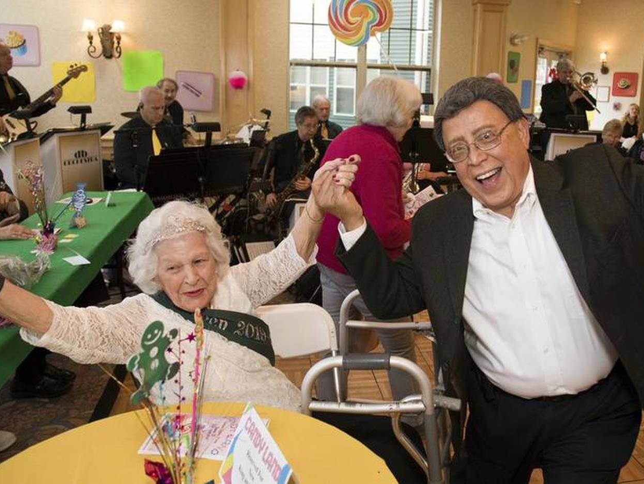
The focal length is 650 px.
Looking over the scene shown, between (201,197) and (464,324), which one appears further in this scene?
(201,197)

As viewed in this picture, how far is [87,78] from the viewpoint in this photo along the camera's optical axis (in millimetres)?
7877

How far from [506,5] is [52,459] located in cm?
1000

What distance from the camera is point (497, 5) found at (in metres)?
9.81

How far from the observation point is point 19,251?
284 centimetres

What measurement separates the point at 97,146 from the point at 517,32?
8030 millimetres

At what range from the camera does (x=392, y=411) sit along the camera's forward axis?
170cm

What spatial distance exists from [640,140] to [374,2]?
2637 mm

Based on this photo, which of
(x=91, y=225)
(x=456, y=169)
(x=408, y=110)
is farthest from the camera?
(x=91, y=225)

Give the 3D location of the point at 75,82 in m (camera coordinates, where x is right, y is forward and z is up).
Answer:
(-2.97, 7.84, 1.92)

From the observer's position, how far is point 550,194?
5.40ft

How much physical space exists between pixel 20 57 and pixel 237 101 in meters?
2.60

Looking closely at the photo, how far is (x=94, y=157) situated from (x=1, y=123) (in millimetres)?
673

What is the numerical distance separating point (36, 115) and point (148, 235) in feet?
13.7

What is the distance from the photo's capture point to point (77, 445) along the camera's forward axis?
1483 millimetres

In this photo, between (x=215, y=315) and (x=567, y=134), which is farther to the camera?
(x=567, y=134)

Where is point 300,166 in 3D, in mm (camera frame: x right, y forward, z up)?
(-197, 6019, 704)

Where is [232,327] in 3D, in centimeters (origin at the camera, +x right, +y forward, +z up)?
(-26, 189, -25)

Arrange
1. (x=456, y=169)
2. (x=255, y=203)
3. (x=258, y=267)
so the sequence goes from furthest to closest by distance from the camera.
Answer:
(x=255, y=203) > (x=258, y=267) > (x=456, y=169)

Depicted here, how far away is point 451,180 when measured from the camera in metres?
5.26

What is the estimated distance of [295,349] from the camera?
7.19 ft

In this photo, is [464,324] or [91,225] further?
[91,225]

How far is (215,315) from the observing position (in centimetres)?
187
